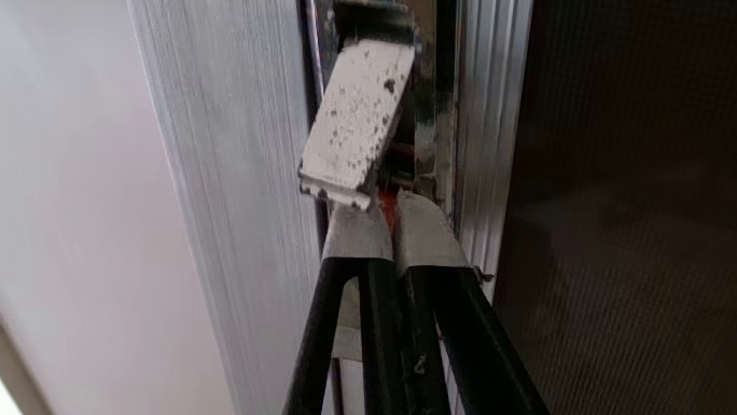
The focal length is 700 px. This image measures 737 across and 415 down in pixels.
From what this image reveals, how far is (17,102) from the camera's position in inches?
21.58

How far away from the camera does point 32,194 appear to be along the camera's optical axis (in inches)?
24.87

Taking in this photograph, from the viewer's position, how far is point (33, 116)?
1.800 ft

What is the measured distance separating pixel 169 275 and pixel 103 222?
7.4 centimetres

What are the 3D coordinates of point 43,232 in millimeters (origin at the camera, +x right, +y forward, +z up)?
(-321, 670, -24)

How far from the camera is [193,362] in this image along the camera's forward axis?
2.238 feet

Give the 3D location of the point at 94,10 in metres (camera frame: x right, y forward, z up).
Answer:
(-0.174, 0.436, 0.124)

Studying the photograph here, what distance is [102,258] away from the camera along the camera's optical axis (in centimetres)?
63.8

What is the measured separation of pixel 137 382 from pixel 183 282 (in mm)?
263

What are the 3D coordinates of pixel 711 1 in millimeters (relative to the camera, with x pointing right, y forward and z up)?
(118, 251, 71)

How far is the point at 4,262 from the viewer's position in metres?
0.766

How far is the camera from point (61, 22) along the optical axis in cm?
46.0

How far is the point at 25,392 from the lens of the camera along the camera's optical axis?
0.997 m

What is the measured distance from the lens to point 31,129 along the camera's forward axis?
0.562m
